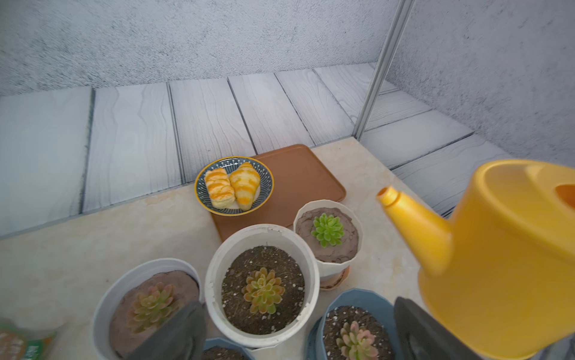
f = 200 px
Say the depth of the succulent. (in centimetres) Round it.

Approximately 30 cm.

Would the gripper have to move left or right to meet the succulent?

Left.

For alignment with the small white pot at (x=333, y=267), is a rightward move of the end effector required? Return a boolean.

True

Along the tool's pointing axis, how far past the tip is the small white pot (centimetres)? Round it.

Approximately 19 cm.

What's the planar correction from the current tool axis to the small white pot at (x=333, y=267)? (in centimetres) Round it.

Right by 7 cm, down by 18 cm.

